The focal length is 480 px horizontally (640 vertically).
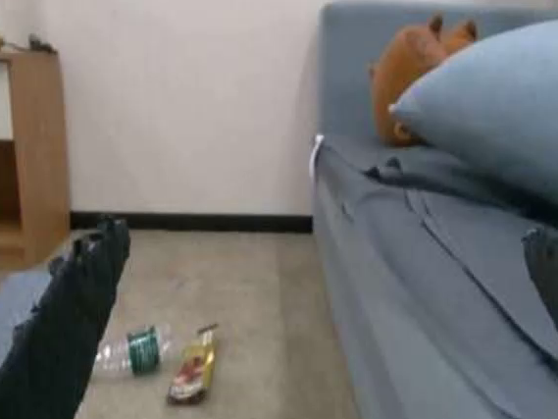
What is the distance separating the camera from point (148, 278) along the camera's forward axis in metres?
1.309

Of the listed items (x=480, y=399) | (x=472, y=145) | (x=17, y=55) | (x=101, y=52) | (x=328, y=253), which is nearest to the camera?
(x=480, y=399)

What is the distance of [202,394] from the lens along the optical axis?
2.902ft

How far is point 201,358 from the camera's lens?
3.143 feet

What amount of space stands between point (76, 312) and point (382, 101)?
112.0cm

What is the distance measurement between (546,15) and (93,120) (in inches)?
56.27

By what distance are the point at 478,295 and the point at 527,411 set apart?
0.164 meters

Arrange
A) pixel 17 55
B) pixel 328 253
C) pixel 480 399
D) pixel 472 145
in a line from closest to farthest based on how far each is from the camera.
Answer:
pixel 480 399 < pixel 472 145 < pixel 328 253 < pixel 17 55

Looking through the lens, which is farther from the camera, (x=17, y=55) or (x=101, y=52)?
(x=101, y=52)

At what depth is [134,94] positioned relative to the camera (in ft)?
5.162

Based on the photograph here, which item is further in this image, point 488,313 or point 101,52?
point 101,52

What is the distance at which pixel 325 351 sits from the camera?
1.026 m

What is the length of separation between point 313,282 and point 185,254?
0.411m

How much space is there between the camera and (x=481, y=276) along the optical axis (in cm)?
48.4

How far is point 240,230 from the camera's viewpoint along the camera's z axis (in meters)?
1.659

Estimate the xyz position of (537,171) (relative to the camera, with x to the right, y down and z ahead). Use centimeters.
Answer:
(34.7, -3.8, 63.5)

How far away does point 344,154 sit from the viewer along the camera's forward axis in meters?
1.007

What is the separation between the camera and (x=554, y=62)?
0.642 meters

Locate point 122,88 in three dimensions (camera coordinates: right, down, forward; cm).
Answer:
(-50.7, -29.1, 156.8)

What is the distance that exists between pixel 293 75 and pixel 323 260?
0.546 m

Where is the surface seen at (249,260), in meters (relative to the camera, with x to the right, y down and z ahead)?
(-0.088, 0.118, 1.446)

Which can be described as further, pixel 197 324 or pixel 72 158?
pixel 72 158

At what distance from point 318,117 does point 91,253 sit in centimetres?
144.0
